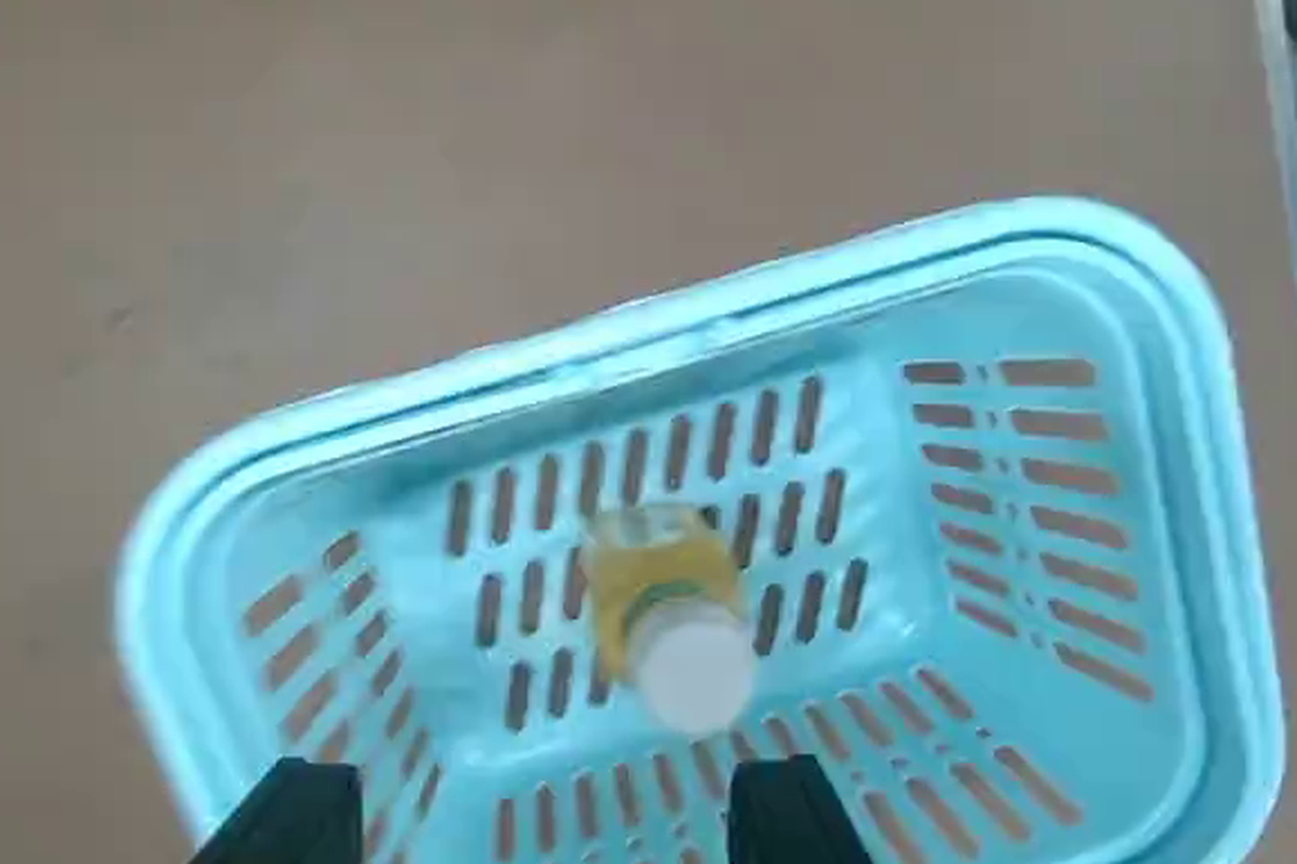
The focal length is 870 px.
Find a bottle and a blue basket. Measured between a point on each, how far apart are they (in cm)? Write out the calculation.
Bottle: at (672, 622), depth ~ 27.7 cm
Blue basket: at (954, 427), depth ~ 36.9 cm
Offset in the image plane ~ 14.6 cm
Depth offset = 36.9 - 27.7 = 9.2 cm
Straight-line distance = sqrt(offset in the image plane**2 + depth offset**2) = sqrt(14.6**2 + 9.2**2) = 17.3 cm
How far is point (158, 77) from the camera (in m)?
0.38
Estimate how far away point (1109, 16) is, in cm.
40.4
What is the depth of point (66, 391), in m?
0.40
